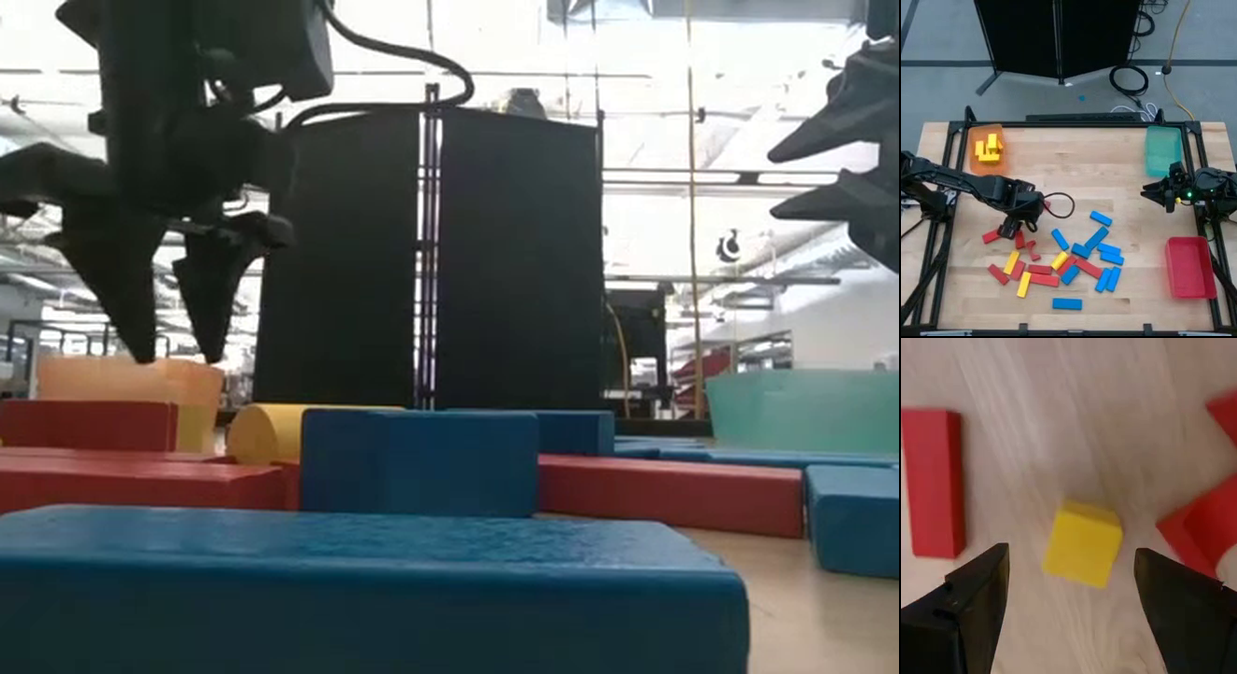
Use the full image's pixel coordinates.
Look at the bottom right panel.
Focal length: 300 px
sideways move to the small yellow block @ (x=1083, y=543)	Right: 0.3 cm.
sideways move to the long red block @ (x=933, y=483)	Left: 6.9 cm.
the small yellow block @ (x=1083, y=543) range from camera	13.1 cm.
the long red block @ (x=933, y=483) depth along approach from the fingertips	4.7 cm.
